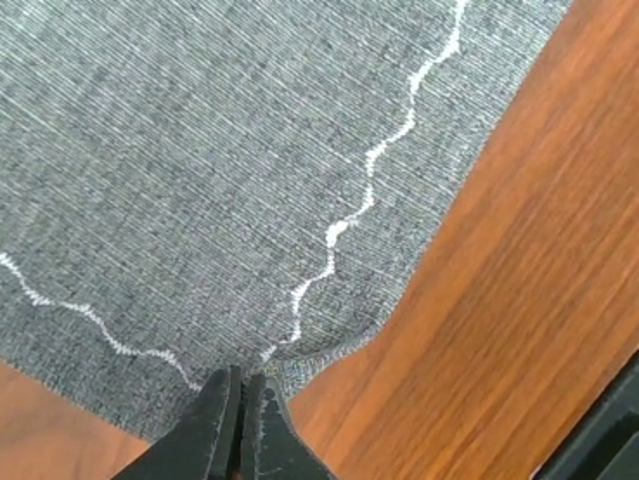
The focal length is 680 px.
**Can you tell how far the point at (68, 461) is from the camera?
[A] 20 centimetres
[B] 41 centimetres
[C] 81 centimetres**
[A]

**Which has the lower depth value, the point at (497, 470) or the point at (501, 205)?
[A] the point at (501, 205)
[B] the point at (497, 470)**
[A]

**What is the true 3D distance from the point at (497, 470) to the point at (234, 335)?
[A] 22 centimetres
[B] 5 centimetres
[C] 13 centimetres
[D] 8 centimetres**
[C]

**Tell me how far into the scene the point at (620, 395) sits, measured from the camera.
[A] 48 centimetres
[B] 14 centimetres
[C] 26 centimetres**
[C]

